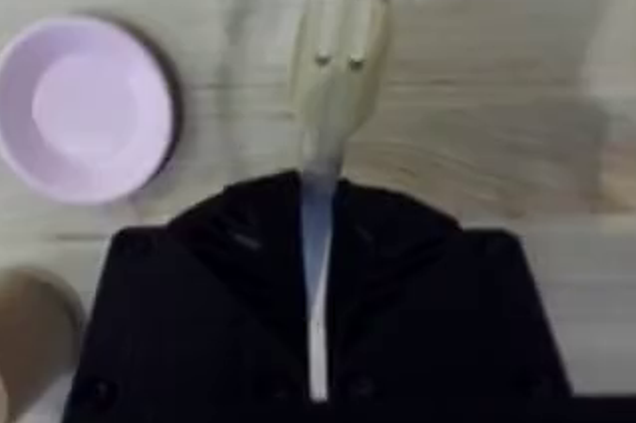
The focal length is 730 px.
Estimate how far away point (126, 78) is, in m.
0.297
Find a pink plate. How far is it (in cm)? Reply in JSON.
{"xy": [78, 88], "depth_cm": 30.4}
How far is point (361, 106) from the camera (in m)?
0.195
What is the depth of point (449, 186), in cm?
29.8
